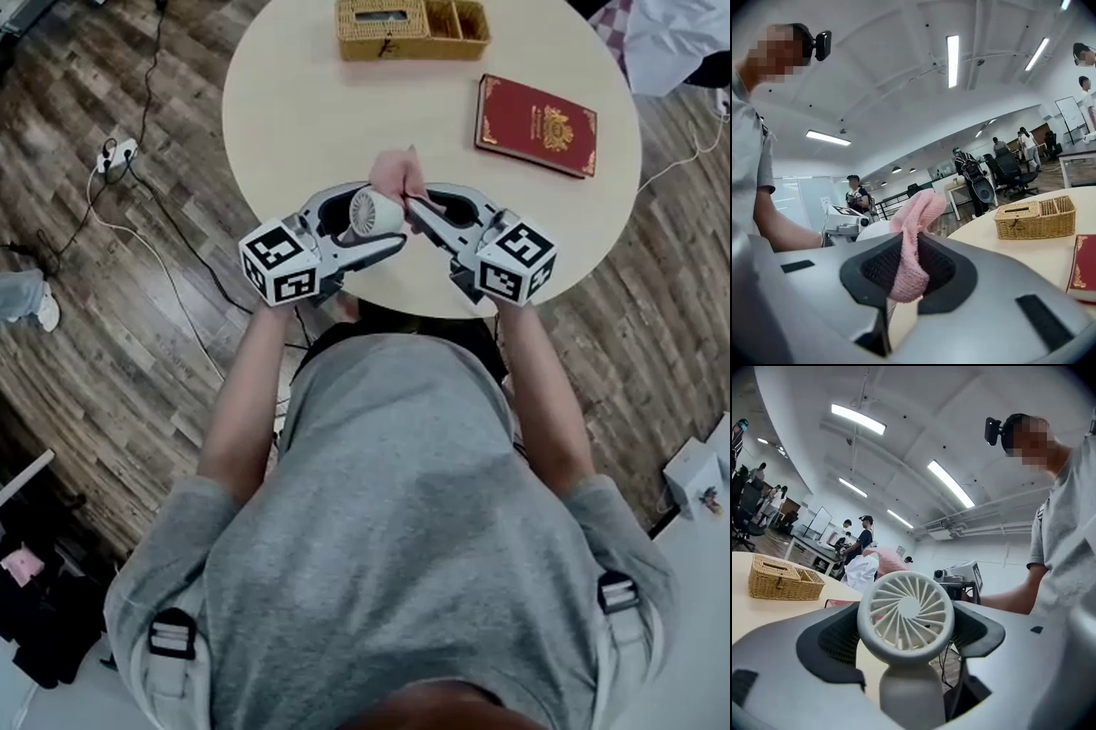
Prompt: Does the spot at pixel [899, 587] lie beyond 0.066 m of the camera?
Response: yes

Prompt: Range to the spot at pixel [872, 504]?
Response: 4.58 m

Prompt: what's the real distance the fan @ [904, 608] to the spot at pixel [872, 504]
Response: 5.30 m

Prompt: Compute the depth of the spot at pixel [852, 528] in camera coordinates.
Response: 4.24 m

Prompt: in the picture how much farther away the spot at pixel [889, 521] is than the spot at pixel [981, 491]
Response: 2.68 m

